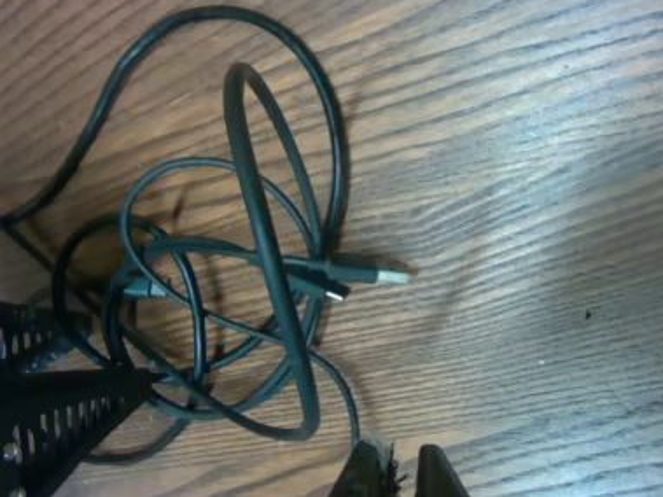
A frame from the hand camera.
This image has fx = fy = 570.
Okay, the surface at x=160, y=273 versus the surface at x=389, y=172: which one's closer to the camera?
the surface at x=389, y=172
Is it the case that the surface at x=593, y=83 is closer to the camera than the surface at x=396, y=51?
yes
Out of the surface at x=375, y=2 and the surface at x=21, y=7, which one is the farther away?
the surface at x=21, y=7
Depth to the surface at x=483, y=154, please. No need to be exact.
approx. 200 mm
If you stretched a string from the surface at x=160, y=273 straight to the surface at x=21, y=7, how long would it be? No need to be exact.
approx. 135 mm
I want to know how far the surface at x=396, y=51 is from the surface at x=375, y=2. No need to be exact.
approx. 19 mm
